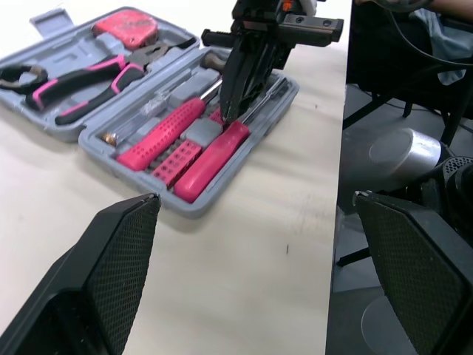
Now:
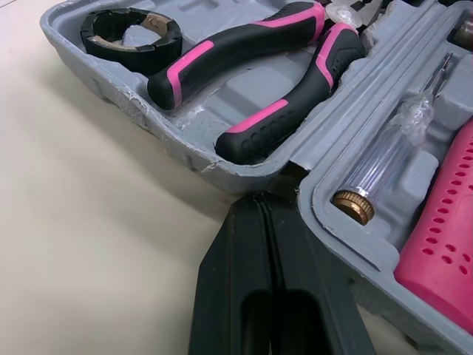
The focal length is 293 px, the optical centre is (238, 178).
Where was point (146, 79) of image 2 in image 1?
[25, 98]
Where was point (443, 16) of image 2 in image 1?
[194, 54]
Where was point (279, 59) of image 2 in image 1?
[103, 83]
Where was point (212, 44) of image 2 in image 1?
[57, 80]
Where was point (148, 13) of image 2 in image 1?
[31, 67]
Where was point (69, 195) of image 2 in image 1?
out of view
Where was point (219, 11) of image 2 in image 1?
[73, 62]
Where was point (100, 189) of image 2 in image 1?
[7, 147]
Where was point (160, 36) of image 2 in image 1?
[37, 78]
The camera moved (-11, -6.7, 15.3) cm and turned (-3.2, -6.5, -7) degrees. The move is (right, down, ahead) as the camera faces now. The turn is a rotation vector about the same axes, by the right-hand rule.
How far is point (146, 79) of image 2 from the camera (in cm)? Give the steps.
In image 1: (25, 98)
Lens distortion: small
Without the rotation = (25, 98) rotated by (3.2, 6.5, 7) degrees = (80, 64)
Disparity in x = 80 − 146 = -66 px
Pixels from centre = 80 − 238 = -158 px
Depth = (focal length × move right − pixels from centre × move ahead) ÷ disparity = (293 × (-11) − (-158) × 15.3) ÷ (-66) = (-3223 − (-2417.4)) ÷ (-66) = -805.6 ÷ (-66) = 12.2 cm
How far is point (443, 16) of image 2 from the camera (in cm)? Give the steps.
In image 1: (194, 54)
Lens distortion: small
Without the rotation = (194, 54) rotated by (3.2, 6.5, 7) degrees = (243, 33)
Disparity in x = 243 − 443 = -200 px
Pixels from centre = 243 − 238 = 5 px
Depth = (focal length × move right − pixels from centre × move ahead) ÷ disparity = (293 × (-11) − 5 × 15.3) ÷ (-200) = (-3223 − 76.5) ÷ (-200) = -3299.5 ÷ (-200) = 16.5 cm
